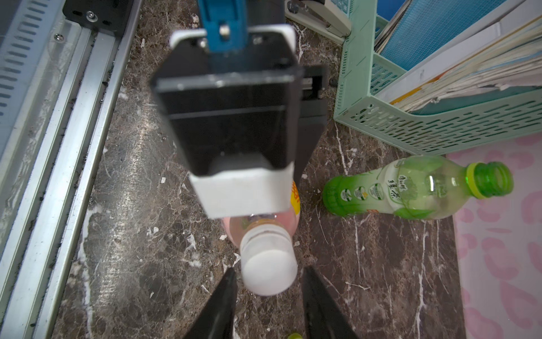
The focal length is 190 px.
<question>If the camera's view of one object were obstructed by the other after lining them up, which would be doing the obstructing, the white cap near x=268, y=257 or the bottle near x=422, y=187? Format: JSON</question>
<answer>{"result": "the white cap"}</answer>
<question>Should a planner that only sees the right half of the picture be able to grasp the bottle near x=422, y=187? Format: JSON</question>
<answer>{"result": "yes"}</answer>
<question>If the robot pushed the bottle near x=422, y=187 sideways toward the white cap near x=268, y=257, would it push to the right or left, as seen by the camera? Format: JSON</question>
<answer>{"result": "left"}</answer>
